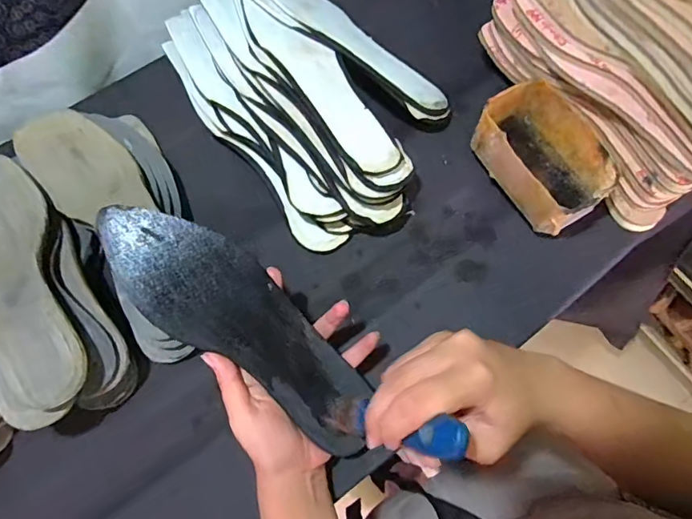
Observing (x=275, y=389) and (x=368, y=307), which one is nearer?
(x=275, y=389)

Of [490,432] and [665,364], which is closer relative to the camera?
[490,432]

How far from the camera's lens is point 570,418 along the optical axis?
287mm

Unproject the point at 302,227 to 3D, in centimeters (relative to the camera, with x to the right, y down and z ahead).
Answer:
(-4.2, -3.1, 45.5)

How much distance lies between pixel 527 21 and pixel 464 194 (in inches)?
6.54

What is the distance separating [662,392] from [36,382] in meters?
1.360

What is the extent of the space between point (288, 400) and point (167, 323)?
104mm

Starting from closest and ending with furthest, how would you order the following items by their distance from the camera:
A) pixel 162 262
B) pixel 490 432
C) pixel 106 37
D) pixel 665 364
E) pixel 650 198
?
pixel 490 432 → pixel 162 262 → pixel 650 198 → pixel 106 37 → pixel 665 364

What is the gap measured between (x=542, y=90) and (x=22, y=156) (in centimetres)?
47.8

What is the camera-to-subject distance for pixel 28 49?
574 millimetres

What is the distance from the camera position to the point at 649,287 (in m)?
0.933

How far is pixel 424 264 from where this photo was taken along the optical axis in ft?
1.460

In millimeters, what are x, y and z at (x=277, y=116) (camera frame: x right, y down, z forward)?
(-63, -131, 438)

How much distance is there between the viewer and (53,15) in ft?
1.886

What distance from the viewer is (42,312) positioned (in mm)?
358

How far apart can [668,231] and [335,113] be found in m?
0.576

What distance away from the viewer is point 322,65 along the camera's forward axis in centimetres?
45.4

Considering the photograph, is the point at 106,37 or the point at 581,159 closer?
the point at 581,159

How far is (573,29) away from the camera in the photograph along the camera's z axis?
1.369 feet

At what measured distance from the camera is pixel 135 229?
33.8cm

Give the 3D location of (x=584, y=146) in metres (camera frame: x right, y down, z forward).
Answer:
(0.213, -0.101, 0.421)

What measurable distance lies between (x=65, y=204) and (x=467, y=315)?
379mm

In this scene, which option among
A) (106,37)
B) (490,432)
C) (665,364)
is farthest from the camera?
(665,364)
